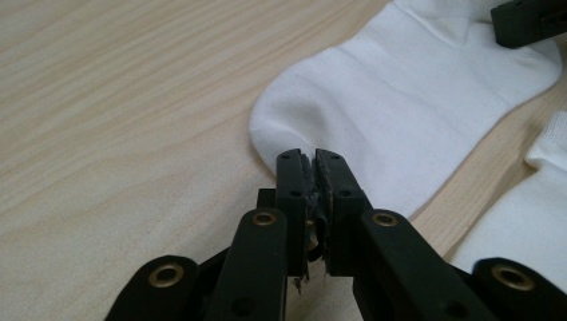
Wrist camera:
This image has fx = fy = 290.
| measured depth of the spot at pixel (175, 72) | 0.139 m |
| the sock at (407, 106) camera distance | 0.140 m |
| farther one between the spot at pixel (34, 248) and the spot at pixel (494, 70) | the spot at pixel (494, 70) |
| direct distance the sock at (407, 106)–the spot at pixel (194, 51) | 0.109 m |
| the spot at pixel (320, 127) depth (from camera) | 0.110 m |
